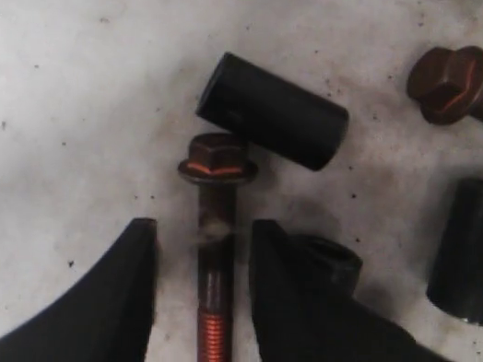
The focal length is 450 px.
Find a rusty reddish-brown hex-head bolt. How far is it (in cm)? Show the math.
Position in the image: (449, 80)
Edge pixels: (448, 49), (448, 123)
Apparent size = 123 − 49 = 74 px
True size ≈ 1.7 cm
Depth = focal length × true size ÷ apparent size = 450 × 1.7 ÷ 74 = 10.3 cm
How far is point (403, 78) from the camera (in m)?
0.119
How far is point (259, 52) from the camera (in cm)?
11.9
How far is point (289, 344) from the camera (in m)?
0.077
